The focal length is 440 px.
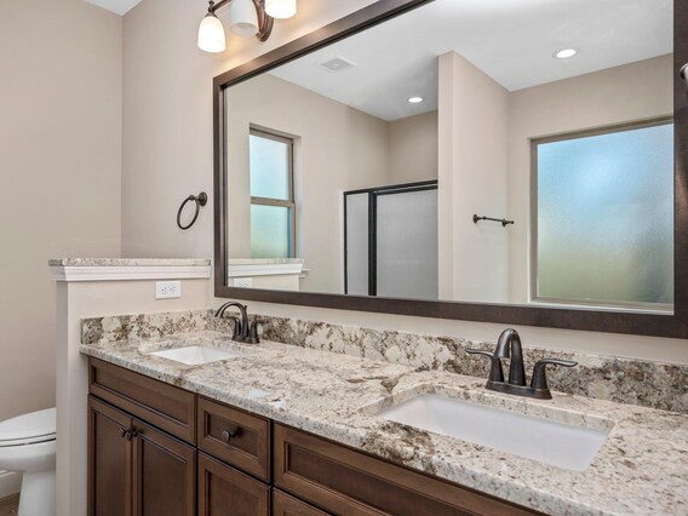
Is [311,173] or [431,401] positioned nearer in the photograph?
[431,401]

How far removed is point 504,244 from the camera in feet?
4.25

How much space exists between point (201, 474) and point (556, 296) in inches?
43.5

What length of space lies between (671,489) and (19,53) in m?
3.35

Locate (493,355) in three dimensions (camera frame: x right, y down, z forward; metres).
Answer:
(0.39, 0.25, 1.17)

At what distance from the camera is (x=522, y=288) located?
1.25 meters

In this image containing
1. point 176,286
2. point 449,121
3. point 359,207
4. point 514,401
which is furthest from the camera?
point 176,286

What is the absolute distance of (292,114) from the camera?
1.91 metres

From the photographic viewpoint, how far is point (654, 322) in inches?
41.0

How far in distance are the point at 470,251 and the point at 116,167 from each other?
2.52 m

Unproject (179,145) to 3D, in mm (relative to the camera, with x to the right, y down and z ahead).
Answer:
(-918, -626, 2445)

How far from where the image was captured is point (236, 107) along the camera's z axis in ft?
7.00

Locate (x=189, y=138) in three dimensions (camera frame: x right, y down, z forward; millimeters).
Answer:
(-838, -647, 2375)

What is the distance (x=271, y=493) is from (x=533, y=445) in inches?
25.1

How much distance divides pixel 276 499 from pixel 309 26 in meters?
1.68

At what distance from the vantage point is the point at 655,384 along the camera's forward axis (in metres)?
1.04

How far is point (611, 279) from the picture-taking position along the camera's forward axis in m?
1.12

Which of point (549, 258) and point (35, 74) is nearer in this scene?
point (549, 258)

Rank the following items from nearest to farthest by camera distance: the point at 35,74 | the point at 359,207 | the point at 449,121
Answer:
the point at 449,121 < the point at 359,207 < the point at 35,74

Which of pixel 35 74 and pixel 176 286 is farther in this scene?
pixel 35 74

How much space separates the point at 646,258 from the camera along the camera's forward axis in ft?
3.52

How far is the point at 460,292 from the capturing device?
138 centimetres

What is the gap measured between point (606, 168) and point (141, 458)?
1675mm
